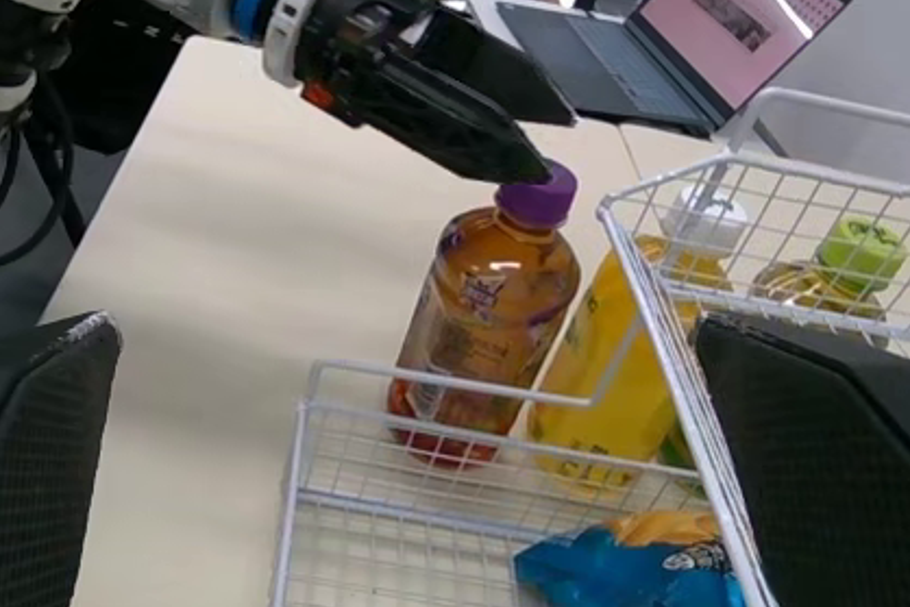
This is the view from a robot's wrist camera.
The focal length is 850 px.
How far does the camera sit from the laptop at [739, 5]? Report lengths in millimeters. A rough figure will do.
Approximately 1135 millimeters.
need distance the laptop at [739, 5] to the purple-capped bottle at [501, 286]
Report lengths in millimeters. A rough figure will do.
Approximately 985 millimeters.
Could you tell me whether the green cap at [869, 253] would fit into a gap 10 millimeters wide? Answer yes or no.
No.
